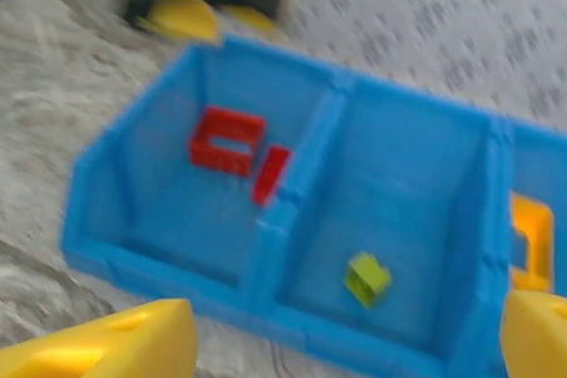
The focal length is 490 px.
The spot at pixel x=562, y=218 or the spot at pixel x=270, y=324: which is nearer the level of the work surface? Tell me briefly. The spot at pixel x=562, y=218 is lower.
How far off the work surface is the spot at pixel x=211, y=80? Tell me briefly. It's 7 centimeters up.
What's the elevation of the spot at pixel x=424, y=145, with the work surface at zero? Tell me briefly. It's 6 centimeters up.
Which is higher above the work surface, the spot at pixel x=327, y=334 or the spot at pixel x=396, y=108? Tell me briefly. The spot at pixel x=396, y=108 is higher.
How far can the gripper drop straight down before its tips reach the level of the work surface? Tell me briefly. The drop is 30 centimeters.
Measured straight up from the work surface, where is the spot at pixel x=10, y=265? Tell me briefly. It's 0 centimeters up.
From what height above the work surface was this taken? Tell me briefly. It's 39 centimeters up.
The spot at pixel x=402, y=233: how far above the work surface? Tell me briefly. Its height is 0 centimeters.
